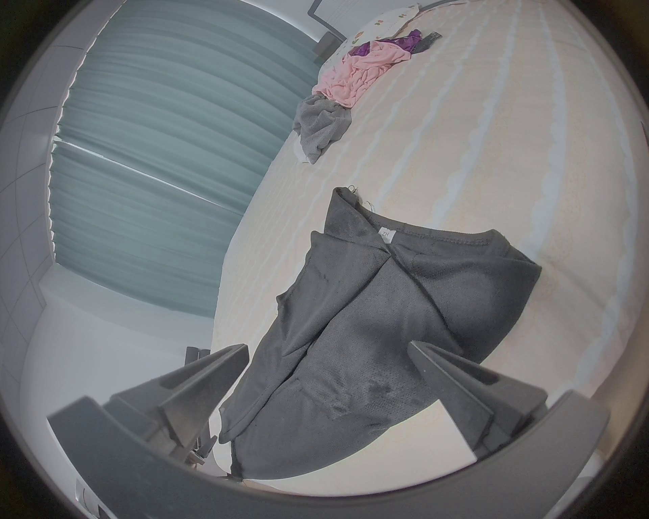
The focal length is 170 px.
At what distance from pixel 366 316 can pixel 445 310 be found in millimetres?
63

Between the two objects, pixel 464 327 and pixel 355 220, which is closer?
pixel 464 327

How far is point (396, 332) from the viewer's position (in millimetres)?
115

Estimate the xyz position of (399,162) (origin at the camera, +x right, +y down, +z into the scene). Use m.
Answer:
(0.089, -0.115, 0.183)

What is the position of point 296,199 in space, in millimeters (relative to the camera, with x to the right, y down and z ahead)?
(-68, -145, 406)

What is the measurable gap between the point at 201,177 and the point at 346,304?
1.72m

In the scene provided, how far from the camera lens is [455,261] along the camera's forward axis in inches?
3.88

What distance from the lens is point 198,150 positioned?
1.11 m

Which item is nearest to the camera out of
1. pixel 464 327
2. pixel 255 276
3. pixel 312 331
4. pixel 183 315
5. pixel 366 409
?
pixel 464 327

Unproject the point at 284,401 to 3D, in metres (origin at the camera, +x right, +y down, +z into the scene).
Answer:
(-0.051, 0.179, 0.183)

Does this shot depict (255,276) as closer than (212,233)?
Yes

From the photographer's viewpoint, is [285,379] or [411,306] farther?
[285,379]

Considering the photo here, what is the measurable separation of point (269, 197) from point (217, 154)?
1051mm

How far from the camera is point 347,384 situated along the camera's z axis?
120 mm

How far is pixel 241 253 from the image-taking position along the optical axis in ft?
2.46

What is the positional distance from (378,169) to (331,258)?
0.435 feet

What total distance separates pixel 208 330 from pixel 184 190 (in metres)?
1.81

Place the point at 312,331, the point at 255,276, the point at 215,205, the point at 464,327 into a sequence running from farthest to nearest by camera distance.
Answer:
the point at 215,205 > the point at 255,276 > the point at 312,331 > the point at 464,327

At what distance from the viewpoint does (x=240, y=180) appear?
1.40 m

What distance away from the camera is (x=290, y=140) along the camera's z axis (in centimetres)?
89.7

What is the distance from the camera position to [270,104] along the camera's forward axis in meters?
1.12

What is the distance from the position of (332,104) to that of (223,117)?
1.33m

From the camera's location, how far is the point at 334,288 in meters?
0.17
